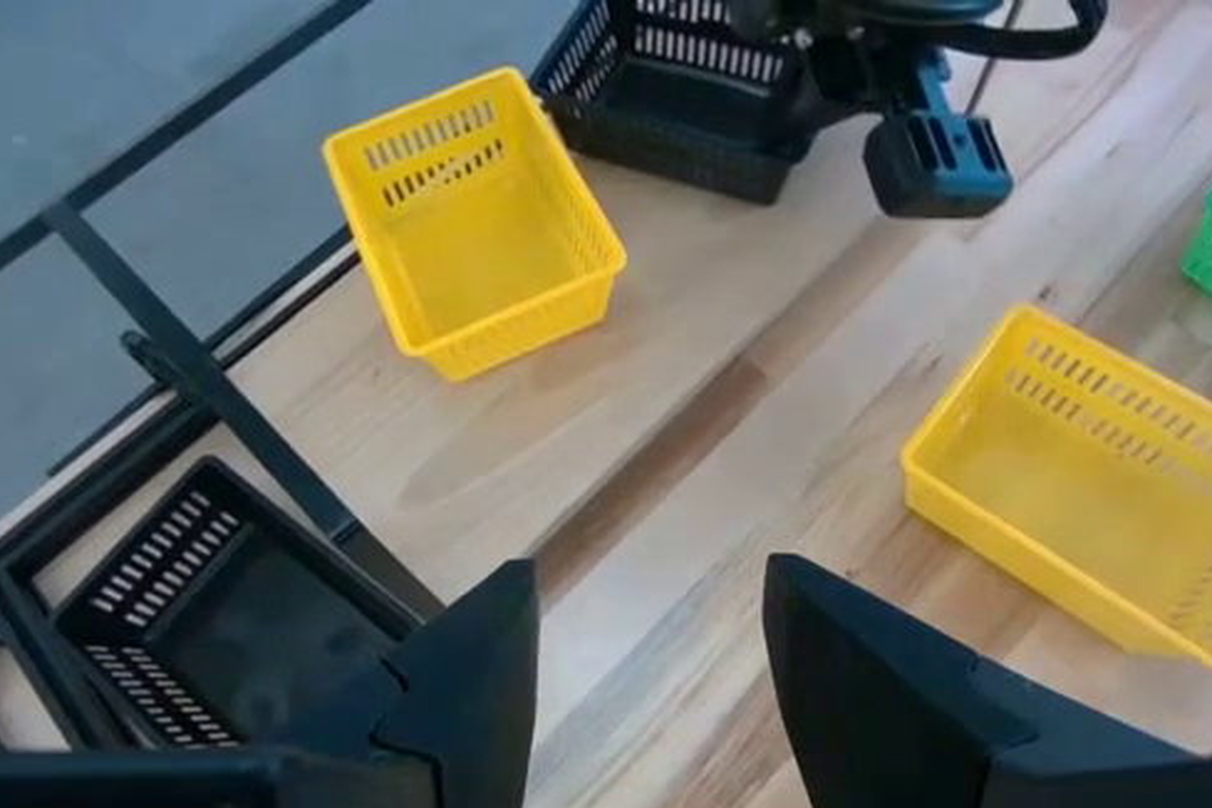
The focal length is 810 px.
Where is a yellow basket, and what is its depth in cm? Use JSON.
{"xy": [1094, 474], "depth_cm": 41.6}
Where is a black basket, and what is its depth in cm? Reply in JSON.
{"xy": [224, 620], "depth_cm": 43.2}
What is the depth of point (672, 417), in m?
0.418
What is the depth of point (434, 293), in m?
0.452
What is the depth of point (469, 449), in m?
0.411
